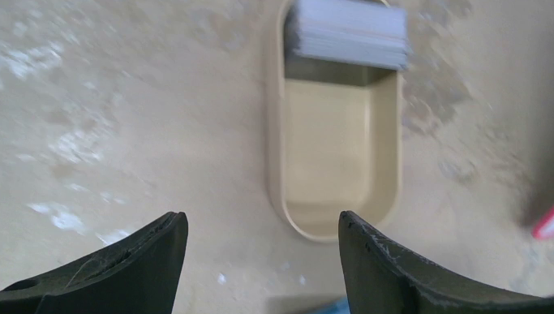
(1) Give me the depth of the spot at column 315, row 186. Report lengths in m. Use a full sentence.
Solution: The z-distance from the camera to the spot at column 315, row 186 is 0.303 metres.
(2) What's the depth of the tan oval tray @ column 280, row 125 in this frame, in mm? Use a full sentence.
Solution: Looking through the camera, the tan oval tray @ column 280, row 125 is about 262 millimetres away.
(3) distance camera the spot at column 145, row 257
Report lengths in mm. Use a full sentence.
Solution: From the viewpoint of this photo, the spot at column 145, row 257 is 99 millimetres away.
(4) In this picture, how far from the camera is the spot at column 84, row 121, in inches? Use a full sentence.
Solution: The distance between the lens and the spot at column 84, row 121 is 9.8 inches.
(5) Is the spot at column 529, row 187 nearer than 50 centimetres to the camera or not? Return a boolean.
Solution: true
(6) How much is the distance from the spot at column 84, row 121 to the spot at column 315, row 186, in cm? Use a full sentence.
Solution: Going straight from the spot at column 84, row 121 to the spot at column 315, row 186 covers 18.6 centimetres.
